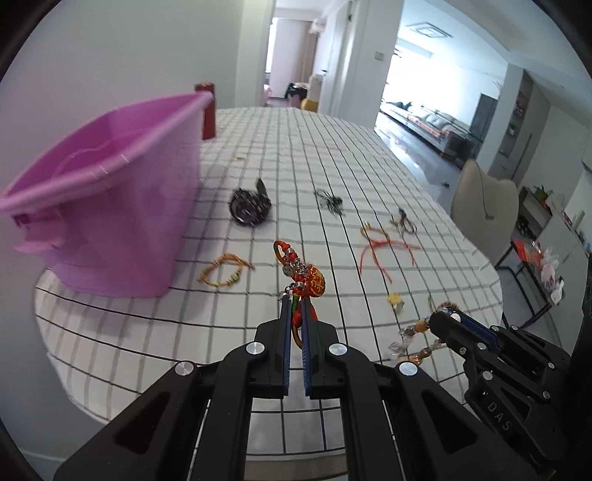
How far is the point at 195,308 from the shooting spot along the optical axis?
24.6 centimetres

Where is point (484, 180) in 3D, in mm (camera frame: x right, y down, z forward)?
(646, -231, 555)

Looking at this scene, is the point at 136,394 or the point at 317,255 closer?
the point at 136,394

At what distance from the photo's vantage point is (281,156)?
0.563 meters

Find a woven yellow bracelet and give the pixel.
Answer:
[224, 270]

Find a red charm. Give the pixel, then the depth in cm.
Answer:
[310, 280], 13.9 cm

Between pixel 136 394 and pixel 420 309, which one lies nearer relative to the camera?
pixel 136 394

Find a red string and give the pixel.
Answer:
(377, 243)

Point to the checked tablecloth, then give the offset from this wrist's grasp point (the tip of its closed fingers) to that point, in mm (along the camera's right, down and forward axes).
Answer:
(231, 325), offset (-73, 53, 108)

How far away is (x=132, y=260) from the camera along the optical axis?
0.184 meters

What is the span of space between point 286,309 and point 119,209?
151mm

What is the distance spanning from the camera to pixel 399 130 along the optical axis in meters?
4.551

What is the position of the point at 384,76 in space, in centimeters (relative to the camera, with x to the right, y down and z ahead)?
(87.8, -169.3, 164.8)

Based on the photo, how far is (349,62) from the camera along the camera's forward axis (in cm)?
158.4

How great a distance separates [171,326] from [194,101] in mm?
302

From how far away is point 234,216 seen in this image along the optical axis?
13.68 inches

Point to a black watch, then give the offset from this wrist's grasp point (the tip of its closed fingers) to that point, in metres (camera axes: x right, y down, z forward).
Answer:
[250, 209], offset (-0.069, -0.093, 0.207)

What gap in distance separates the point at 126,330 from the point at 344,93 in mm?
2383

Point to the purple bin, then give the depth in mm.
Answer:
(111,207), 131 mm

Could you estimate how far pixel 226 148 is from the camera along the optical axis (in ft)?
1.863

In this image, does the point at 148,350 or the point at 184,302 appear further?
the point at 184,302

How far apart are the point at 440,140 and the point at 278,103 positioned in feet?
11.707

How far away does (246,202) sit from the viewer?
33.2 cm
